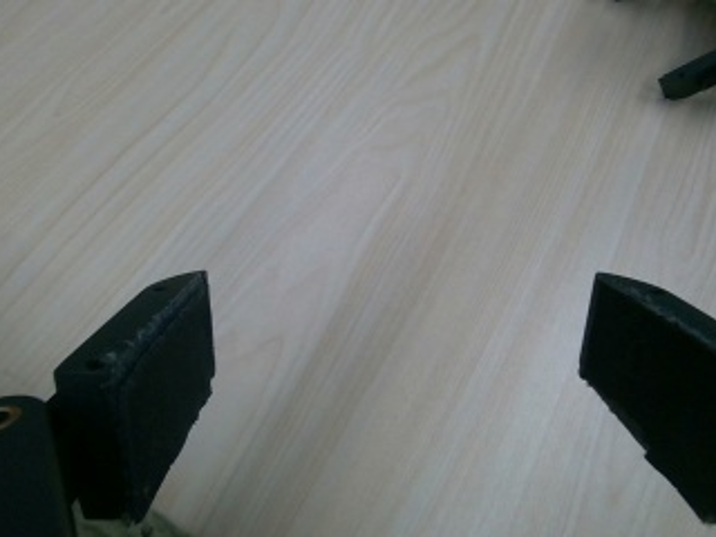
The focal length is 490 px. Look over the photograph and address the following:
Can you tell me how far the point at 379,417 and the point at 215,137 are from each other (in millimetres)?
179

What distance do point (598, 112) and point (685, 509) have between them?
22.6cm

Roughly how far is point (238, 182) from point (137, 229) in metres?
0.06

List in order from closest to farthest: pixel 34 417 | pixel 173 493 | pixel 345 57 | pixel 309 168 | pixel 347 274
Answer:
1. pixel 34 417
2. pixel 173 493
3. pixel 347 274
4. pixel 309 168
5. pixel 345 57

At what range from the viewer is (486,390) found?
233mm

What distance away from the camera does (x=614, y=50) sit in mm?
332

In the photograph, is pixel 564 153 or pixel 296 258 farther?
pixel 564 153

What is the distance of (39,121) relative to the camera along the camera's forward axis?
0.905ft

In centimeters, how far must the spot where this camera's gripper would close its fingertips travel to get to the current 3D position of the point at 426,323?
13.4

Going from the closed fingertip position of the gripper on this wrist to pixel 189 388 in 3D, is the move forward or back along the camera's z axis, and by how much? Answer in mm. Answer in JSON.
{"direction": "back", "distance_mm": 29}

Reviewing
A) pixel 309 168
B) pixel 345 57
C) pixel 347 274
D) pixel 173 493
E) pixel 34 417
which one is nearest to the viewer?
pixel 34 417

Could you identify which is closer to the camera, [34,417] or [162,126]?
[34,417]

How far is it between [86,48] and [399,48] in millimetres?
197

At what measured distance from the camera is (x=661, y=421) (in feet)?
0.25

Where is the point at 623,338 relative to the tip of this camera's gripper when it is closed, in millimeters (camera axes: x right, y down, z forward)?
(38, 5, -28)

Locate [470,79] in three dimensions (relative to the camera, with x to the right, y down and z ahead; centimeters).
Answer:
(7.2, -12.1, 31.1)

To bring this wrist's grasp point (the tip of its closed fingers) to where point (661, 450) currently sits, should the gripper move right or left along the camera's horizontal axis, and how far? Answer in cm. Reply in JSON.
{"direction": "right", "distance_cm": 3.9}

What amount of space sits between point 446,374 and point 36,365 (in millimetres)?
192

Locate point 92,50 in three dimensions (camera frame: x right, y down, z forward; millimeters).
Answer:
(-165, -136, 299)

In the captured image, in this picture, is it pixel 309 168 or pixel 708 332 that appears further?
pixel 309 168

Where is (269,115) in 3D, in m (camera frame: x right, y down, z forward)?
(-0.052, -0.091, 0.288)

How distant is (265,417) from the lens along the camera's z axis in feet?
0.72

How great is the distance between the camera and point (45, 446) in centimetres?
5.6

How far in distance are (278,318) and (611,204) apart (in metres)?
0.20

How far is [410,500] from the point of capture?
0.696 ft

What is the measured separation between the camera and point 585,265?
263 millimetres

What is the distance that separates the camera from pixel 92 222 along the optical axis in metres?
0.25
